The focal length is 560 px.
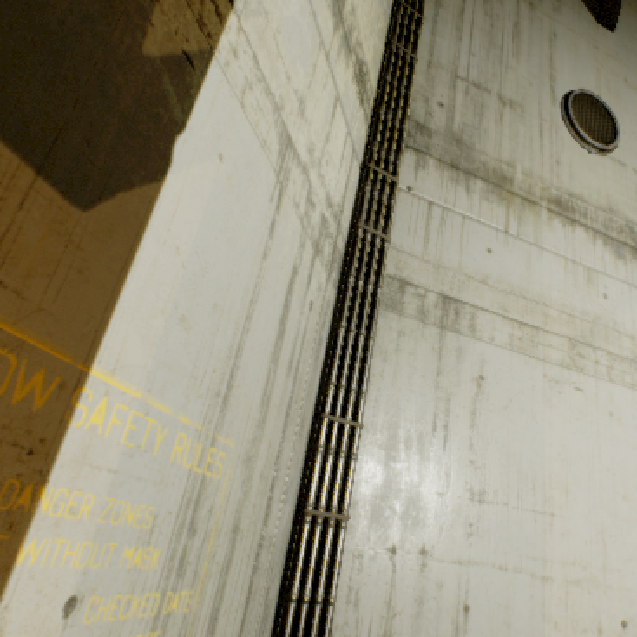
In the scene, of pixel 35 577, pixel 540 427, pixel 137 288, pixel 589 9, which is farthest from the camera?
pixel 589 9

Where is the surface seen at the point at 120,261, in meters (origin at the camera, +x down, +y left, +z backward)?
(-0.18, 0.57, -1.78)

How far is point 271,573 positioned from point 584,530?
8.11ft

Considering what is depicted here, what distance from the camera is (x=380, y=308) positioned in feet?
13.5

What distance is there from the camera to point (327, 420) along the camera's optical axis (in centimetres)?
361

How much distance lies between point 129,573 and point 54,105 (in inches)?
56.5

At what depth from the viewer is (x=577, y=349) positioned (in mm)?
4645

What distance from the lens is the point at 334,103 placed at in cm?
362

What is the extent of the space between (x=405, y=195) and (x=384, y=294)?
37.1 inches

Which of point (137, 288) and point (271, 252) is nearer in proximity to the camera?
point (137, 288)

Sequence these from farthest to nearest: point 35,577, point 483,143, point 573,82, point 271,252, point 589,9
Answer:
point 589,9 > point 573,82 > point 483,143 > point 271,252 > point 35,577

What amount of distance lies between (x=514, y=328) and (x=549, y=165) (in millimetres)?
1957

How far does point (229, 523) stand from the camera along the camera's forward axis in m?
2.64

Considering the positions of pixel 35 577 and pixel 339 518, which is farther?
pixel 339 518

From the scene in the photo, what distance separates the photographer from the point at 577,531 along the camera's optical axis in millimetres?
4094

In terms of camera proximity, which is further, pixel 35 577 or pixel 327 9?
pixel 327 9

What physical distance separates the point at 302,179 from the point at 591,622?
3.69m

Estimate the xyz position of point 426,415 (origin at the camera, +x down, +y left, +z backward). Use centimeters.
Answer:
(69, -79, -396)

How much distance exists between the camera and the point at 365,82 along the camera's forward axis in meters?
4.35

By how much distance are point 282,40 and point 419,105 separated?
2458 mm

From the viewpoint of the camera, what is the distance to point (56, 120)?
150 cm

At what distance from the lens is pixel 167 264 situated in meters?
2.01

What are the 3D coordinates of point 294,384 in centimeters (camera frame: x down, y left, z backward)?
(37, 11, -329)
